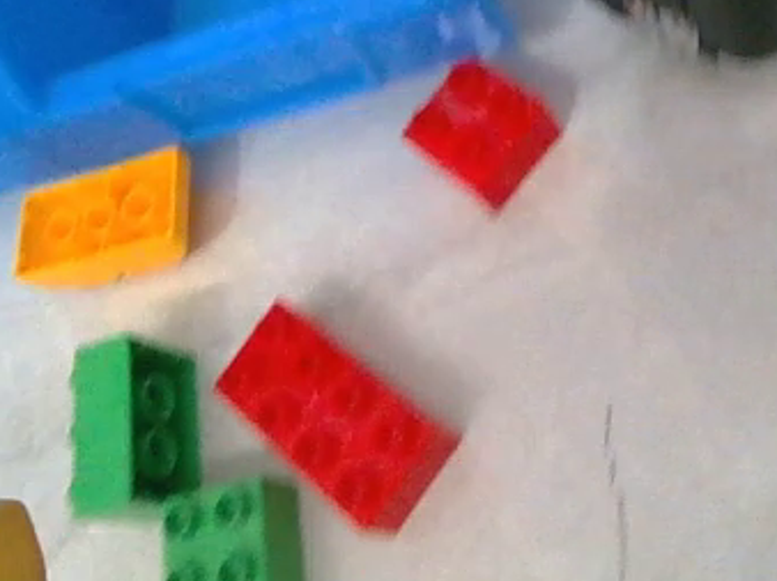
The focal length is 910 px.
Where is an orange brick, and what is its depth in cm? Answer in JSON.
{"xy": [111, 223], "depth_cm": 29.0}
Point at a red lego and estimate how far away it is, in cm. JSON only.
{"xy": [325, 409], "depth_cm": 23.6}
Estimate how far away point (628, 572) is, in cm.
21.3
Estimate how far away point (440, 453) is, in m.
0.233
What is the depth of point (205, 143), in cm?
31.4
